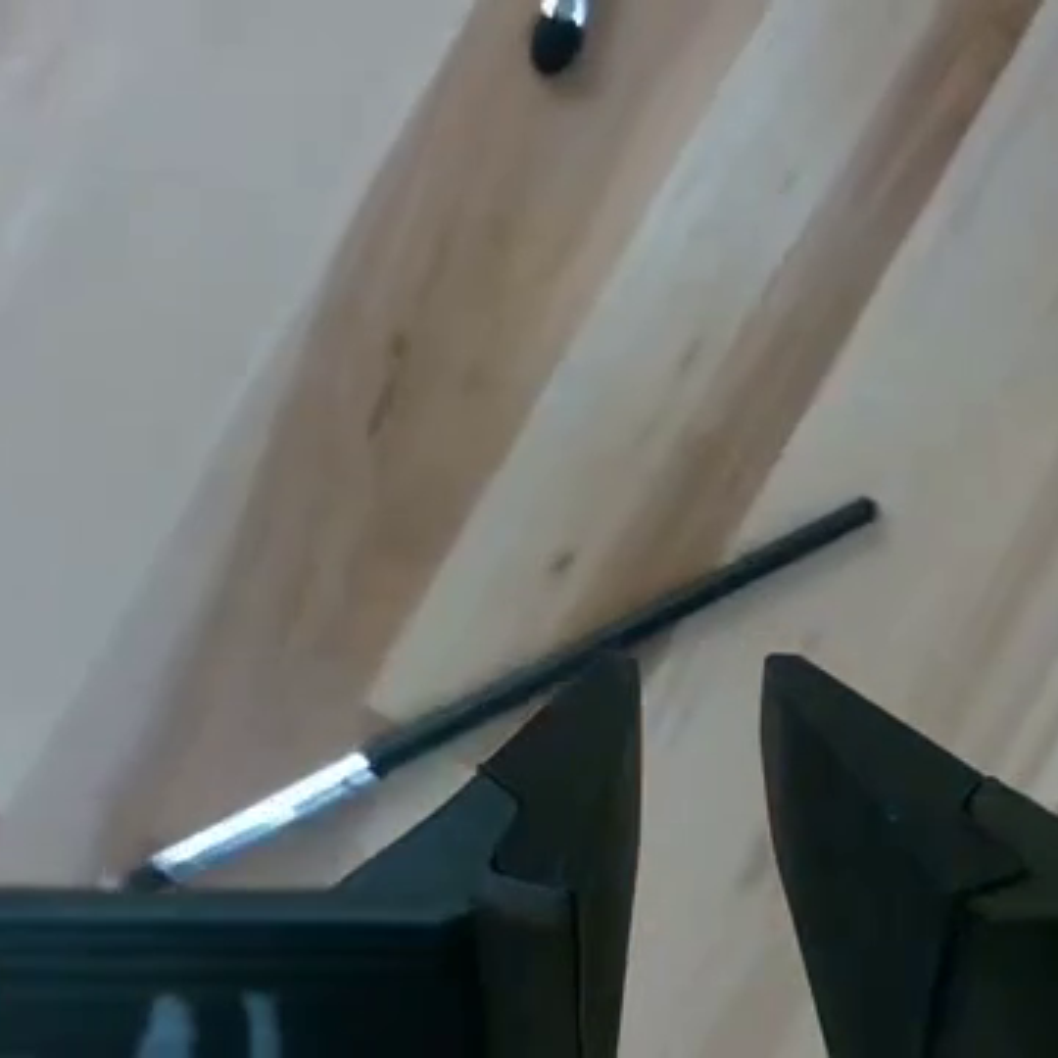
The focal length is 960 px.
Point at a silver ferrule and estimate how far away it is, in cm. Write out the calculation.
Location: (324, 789)
Edge pixels: (164, 868), (369, 766)
Span in the image = √((369 − 164)² + (868 − 766)²) = 229 px
Real span ≈ 4.1 cm
Distance = focal length × real span ÷ span in the image = 960 × 4.1 ÷ 229 = 17.2 cm
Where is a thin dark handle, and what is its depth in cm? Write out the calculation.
Location: (633, 630)
Edge pixels: (374, 759), (877, 505)
Span in the image = √((877 − 374)² + (759 − 505)²) = 563 px
Real span ≈ 10.4 cm
Distance = focal length × real span ÷ span in the image = 960 × 10.4 ÷ 563 = 17.7 cm
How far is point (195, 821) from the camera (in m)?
0.171
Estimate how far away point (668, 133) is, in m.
0.171
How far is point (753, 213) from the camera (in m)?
0.174
